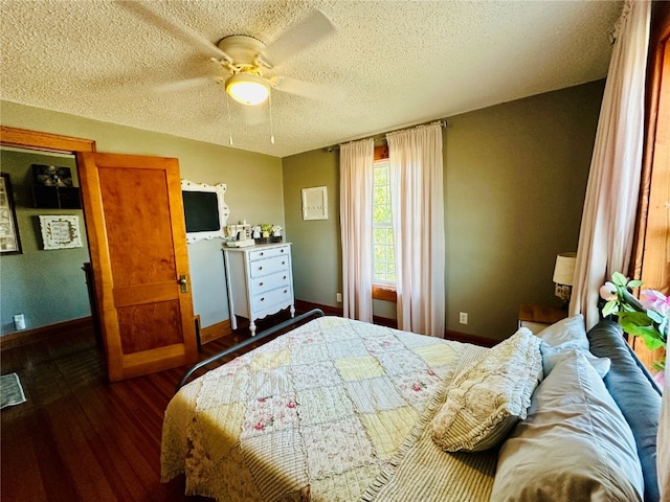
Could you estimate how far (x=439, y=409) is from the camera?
1.12m

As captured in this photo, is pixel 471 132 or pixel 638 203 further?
pixel 471 132

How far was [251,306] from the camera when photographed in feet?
10.4

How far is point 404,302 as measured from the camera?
119 inches

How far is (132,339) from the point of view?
97.6 inches

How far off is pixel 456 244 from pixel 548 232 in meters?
0.75

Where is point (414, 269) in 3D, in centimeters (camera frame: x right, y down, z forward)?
(89, 21, 296)

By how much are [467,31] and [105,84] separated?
7.67 feet

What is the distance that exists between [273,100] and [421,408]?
234 cm

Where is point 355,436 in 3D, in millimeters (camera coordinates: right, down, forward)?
(79, 720, 1018)

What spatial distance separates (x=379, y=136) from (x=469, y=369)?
8.79 ft

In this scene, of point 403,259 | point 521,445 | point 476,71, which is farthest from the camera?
point 403,259

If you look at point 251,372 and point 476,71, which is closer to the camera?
point 251,372

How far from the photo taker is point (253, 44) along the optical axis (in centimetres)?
143

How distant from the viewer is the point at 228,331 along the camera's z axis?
11.3 ft

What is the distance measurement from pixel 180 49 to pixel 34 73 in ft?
3.39

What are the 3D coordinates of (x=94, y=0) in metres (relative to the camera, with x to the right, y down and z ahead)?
(-1.04, -1.09, 1.14)

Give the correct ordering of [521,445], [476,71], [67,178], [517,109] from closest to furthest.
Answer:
1. [521,445]
2. [476,71]
3. [517,109]
4. [67,178]

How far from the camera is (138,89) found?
1.91 metres

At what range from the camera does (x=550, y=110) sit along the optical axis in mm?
2199

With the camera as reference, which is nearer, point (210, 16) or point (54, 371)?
point (210, 16)

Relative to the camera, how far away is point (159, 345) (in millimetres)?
2604

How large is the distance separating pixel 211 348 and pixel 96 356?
121cm
